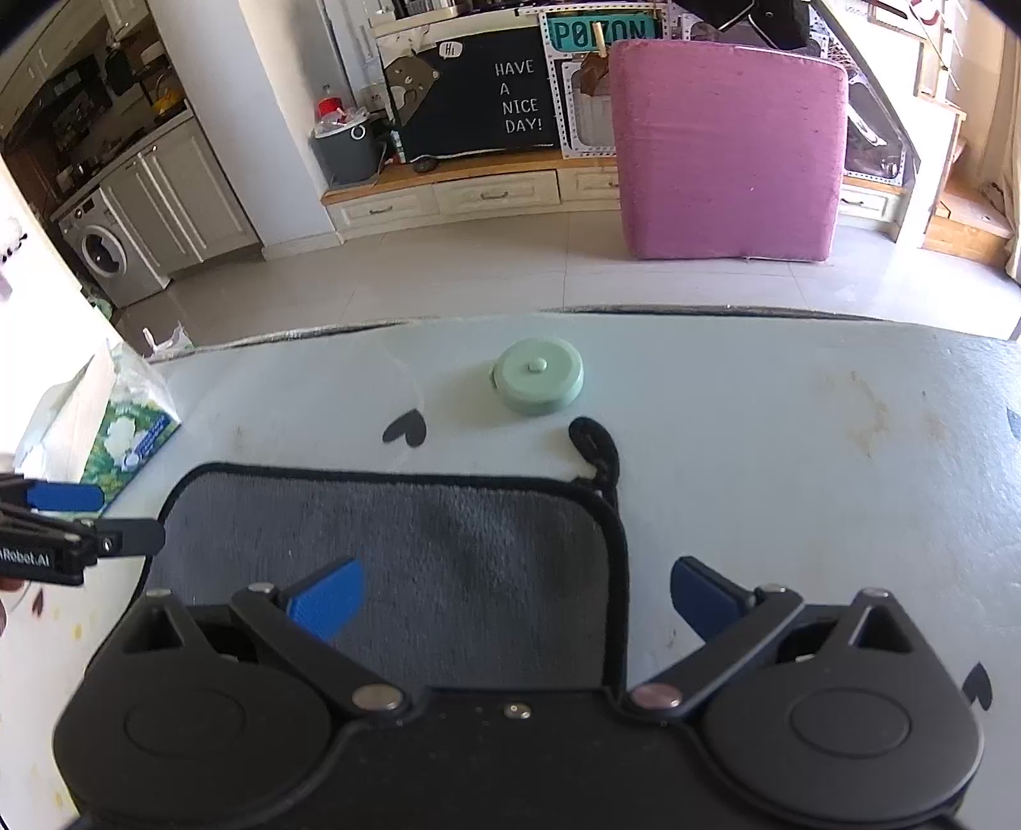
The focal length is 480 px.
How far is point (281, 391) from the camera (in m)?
0.310
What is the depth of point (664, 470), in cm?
22.8
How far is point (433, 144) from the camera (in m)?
1.543
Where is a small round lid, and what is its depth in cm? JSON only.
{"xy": [536, 376], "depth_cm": 26.0}
